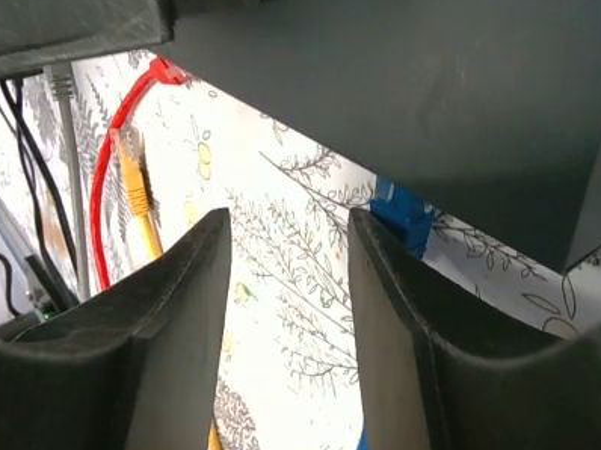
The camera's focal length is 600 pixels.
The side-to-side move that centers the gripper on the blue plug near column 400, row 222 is 1.0 inches right.
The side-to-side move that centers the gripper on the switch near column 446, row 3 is 1.1 inches right.
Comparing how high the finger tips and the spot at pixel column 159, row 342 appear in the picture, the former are higher.
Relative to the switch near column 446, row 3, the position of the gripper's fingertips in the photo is lower.
